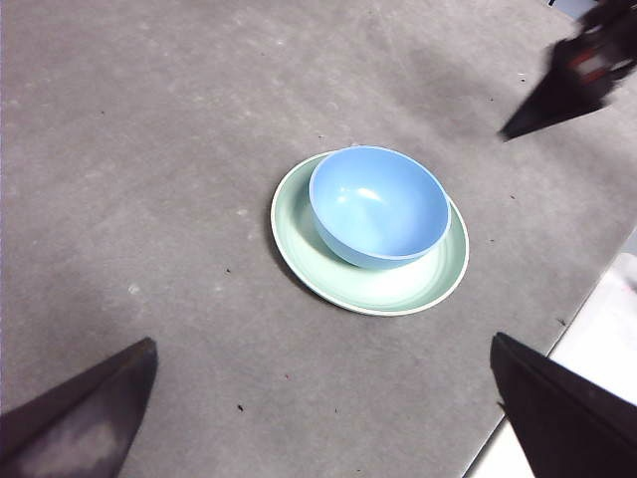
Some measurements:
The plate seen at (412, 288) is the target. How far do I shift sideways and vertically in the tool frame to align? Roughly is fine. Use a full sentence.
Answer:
The in-plane displacement from the gripper axis to the plate seen at (412, 288) amounts to 3 inches right and 5 inches down.
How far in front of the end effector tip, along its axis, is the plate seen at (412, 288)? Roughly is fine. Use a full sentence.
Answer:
Only counting the approach direction, the plate is forward of the fingertip plane by 11 inches.
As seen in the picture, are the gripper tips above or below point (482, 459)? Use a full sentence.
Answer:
The gripper tips appear above point (482, 459) in the picture.
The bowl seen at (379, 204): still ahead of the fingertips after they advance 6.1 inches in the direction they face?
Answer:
yep
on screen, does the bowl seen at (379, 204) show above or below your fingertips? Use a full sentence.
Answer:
The bowl seen at (379, 204) appears above the fingertips in the shot.
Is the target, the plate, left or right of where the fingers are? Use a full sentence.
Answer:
To line up with the plate, the gripper must shift right.
